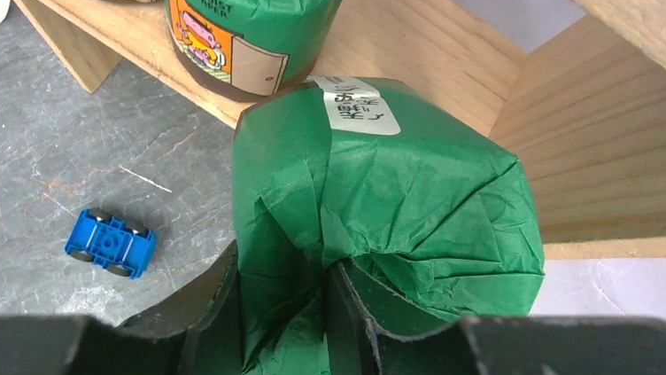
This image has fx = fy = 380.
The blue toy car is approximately 5 centimetres in width.
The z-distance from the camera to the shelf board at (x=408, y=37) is 31 centimetres.
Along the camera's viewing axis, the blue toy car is 42 centimetres out.
